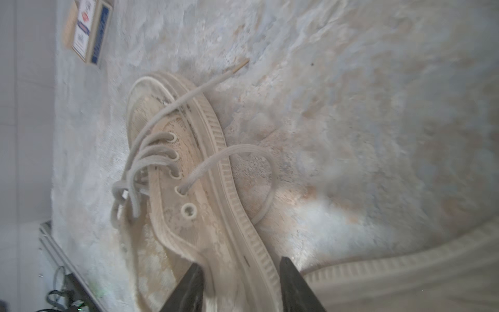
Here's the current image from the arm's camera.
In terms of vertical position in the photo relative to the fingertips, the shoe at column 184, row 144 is further up.
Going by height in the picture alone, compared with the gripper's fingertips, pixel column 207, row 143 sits higher.
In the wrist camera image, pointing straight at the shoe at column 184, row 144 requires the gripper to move up.
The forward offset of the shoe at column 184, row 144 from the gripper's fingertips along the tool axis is 77 mm.
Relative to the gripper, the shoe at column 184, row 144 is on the left.
